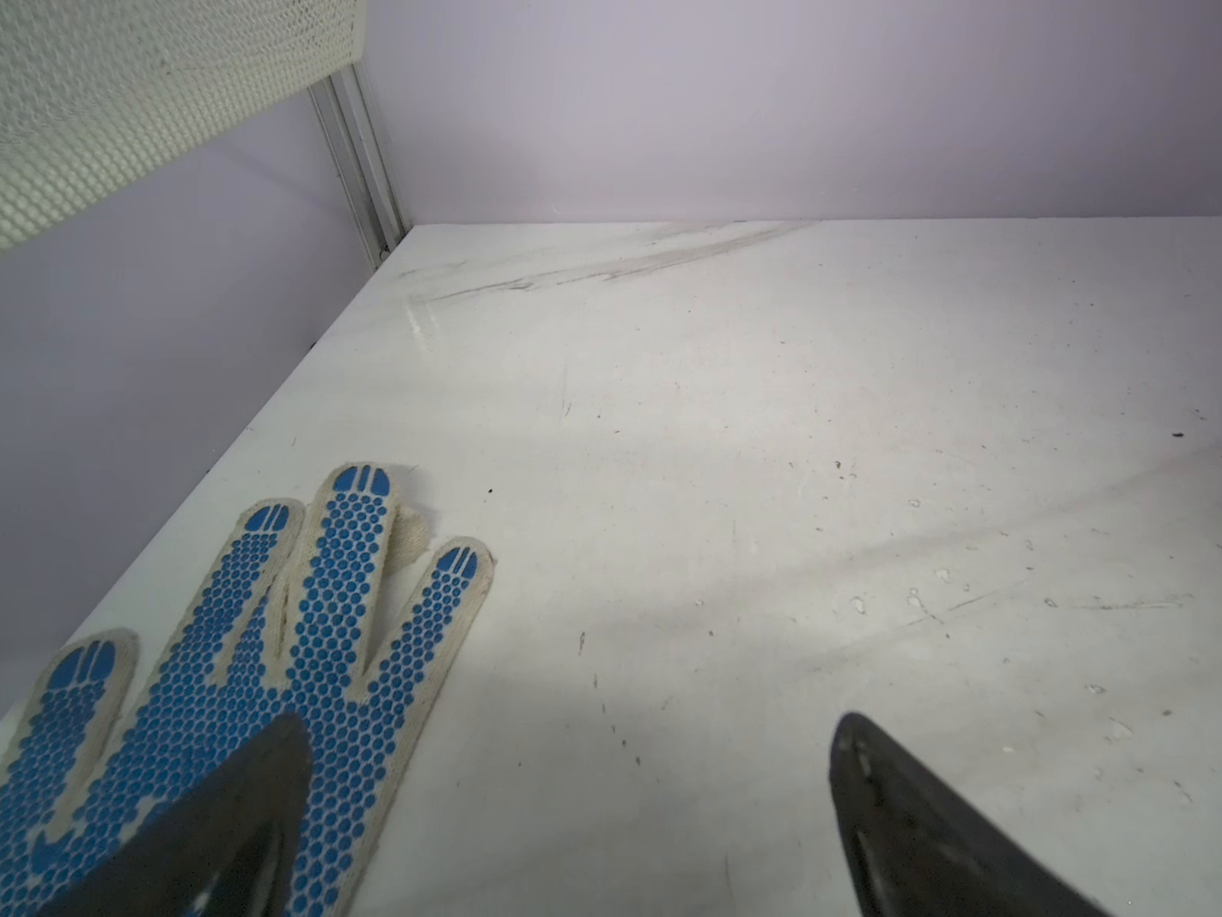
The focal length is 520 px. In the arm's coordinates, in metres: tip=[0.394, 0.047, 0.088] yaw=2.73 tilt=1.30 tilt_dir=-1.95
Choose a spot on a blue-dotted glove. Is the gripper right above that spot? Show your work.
Blue-dotted glove: pixel (270, 641)
Where the gripper would land: (599, 850)
Gap right in the image ≈ -0.107 m
Gap up in the image ≈ 0.054 m
Image right, in the arm's axes = (cos(yaw), sin(yaw)) = (cos(2.73), sin(2.73)) = (-0.916, 0.400)
Image up, in the arm's axes = (-sin(yaw), cos(yaw)) = (-0.400, -0.916)
Move = gap right × image right + gap up × image up = -0.107 × (-0.916, 0.400) + 0.054 × (-0.400, -0.916) = (0.076, -0.092) m
Target = tip + move = (0.394, 0.047) + (0.076, -0.092) = (0.470, -0.045) m
Length of the move = √(0.076² + (-0.092)²) = 0.119 m
Lined up (within 0.02 m)? 0.119 ≥ 0.02, so no
